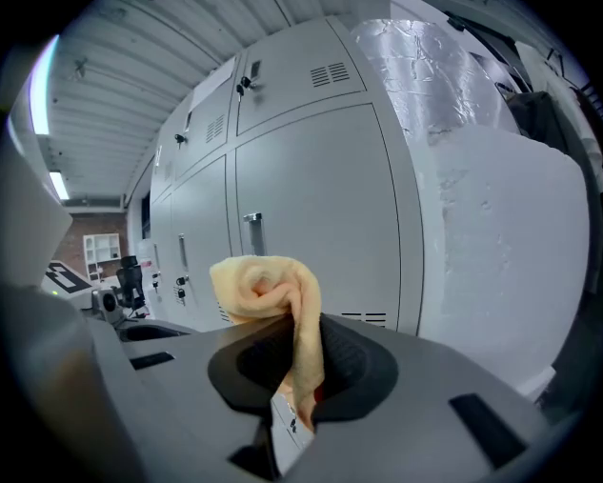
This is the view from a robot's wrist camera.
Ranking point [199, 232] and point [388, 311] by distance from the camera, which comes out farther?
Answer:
point [199, 232]
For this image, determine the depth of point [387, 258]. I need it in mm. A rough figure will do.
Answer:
172
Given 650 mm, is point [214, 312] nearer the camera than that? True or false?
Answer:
True
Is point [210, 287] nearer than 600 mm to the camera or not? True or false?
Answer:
True
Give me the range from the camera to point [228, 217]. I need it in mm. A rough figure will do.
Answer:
270
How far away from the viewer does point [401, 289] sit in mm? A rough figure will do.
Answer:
167
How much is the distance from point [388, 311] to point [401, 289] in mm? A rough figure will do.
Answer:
38
